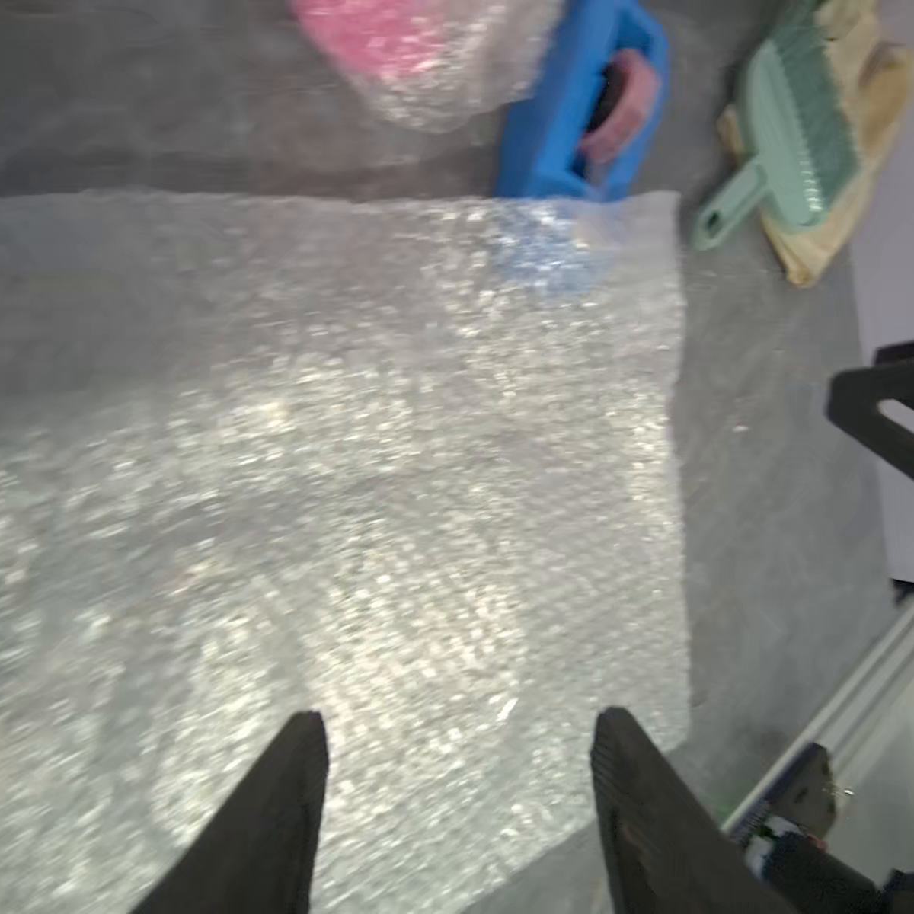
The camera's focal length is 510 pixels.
- What is the projected distance from the fingertips to the bubble wrap at [156, 471] along the approach direction? Use a full sentence.
- The remaining forward travel before the fingers are even with the bubble wrap at [156, 471] is 9.9 centimeters.
- From the jaws, how far left or right is the bubble wrap at [156, 471]? Use a full sentence.
- The TCP must translate sideways to align with the bubble wrap at [156, 471], by 10.4 centimeters to the left.
